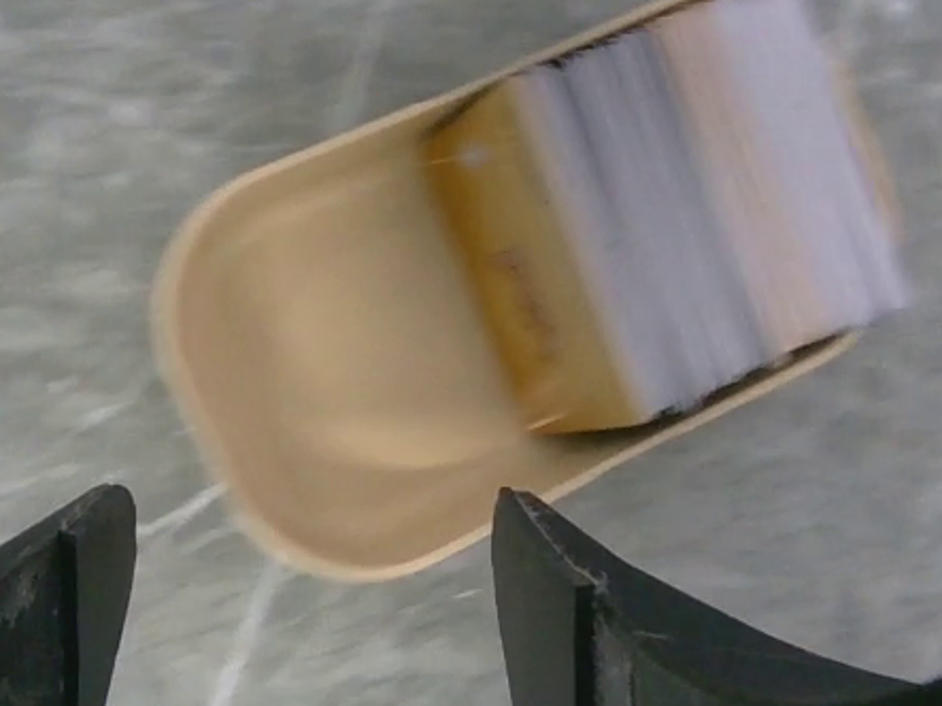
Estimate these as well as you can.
the beige tray near (332, 375) camera range (cm) = 25.8
